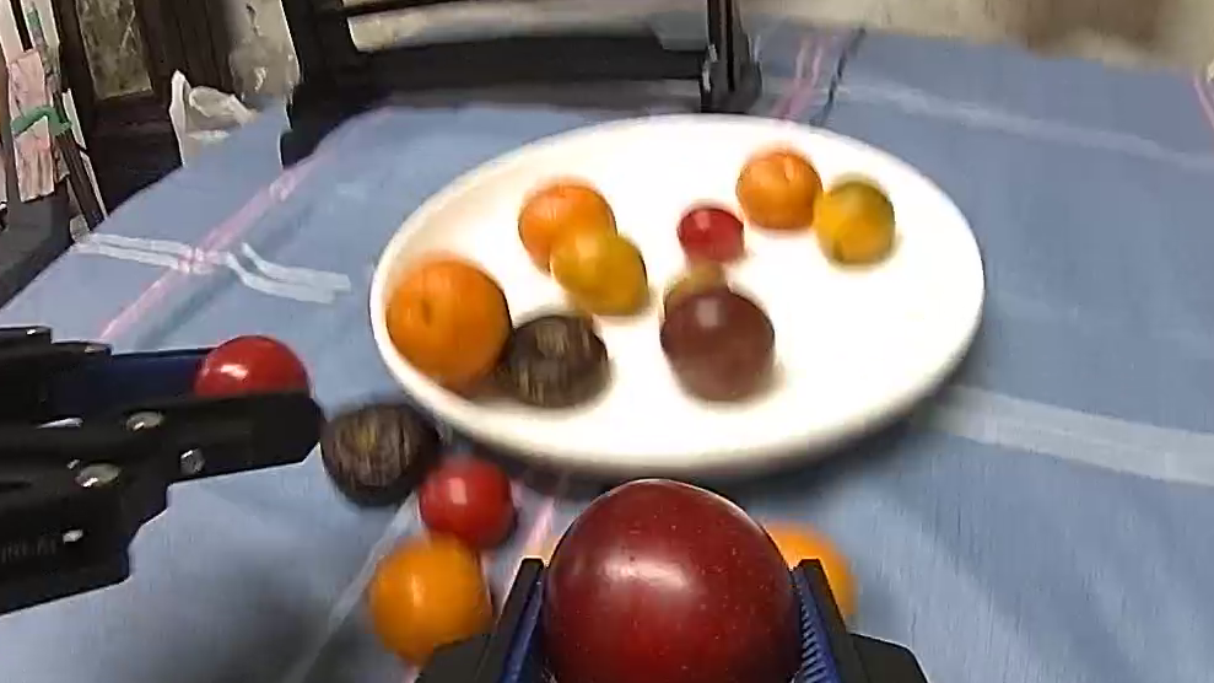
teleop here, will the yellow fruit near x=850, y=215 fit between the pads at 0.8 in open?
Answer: No
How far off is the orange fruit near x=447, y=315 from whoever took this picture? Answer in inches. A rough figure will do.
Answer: 10 in
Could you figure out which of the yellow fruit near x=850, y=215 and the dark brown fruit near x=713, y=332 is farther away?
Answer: The yellow fruit
